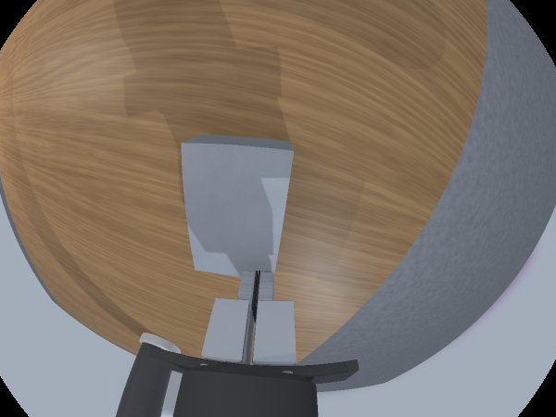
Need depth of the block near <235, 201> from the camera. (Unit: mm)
104 mm
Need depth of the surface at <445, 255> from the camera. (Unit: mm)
1061 mm
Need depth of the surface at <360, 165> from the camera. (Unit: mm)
127 mm
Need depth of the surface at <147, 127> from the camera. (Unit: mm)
113 mm
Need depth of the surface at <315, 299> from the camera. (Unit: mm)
193 mm
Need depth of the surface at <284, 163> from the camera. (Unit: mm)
94 mm
